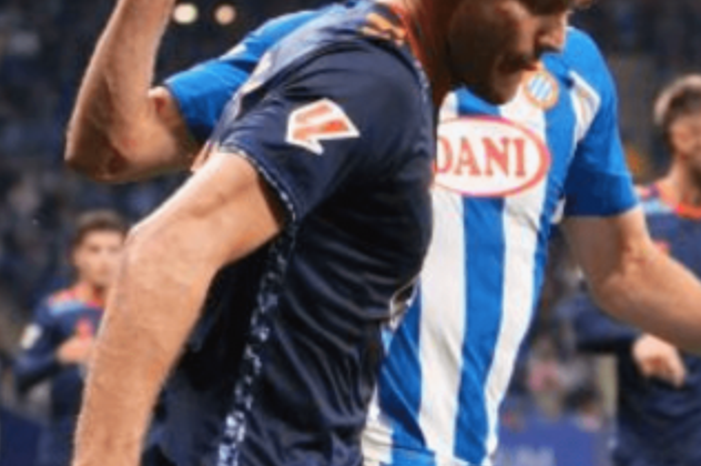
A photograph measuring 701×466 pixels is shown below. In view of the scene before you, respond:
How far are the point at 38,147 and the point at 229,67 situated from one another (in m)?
34.6

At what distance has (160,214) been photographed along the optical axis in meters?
3.72

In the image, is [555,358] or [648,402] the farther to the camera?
[555,358]

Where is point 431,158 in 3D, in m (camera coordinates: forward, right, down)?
(3.96, 0.13, -0.11)

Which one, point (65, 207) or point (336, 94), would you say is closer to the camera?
point (336, 94)

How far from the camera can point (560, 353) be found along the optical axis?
34.9 meters

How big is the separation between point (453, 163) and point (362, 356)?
209 cm

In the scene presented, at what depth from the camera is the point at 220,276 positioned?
3951 mm

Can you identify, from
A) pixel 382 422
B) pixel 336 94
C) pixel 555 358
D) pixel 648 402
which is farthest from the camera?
pixel 555 358

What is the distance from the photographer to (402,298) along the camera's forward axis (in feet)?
13.5

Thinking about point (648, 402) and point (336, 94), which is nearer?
point (336, 94)

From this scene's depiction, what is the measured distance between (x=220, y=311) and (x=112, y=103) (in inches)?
26.1

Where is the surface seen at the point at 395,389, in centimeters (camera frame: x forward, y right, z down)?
(578, 10, 35)

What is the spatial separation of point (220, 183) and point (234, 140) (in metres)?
0.08

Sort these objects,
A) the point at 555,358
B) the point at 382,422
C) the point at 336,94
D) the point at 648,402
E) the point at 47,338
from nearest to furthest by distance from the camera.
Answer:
the point at 336,94, the point at 382,422, the point at 648,402, the point at 47,338, the point at 555,358

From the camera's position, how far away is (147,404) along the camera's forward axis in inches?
143

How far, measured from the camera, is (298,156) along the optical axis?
378 cm

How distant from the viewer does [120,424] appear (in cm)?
362

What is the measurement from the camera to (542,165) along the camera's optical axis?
6.04 meters

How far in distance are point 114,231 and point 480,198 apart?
245 inches

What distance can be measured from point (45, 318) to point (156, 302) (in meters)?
8.77

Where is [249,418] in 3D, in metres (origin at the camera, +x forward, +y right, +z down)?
(3.97, -0.16, 0.29)

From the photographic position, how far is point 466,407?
582 cm
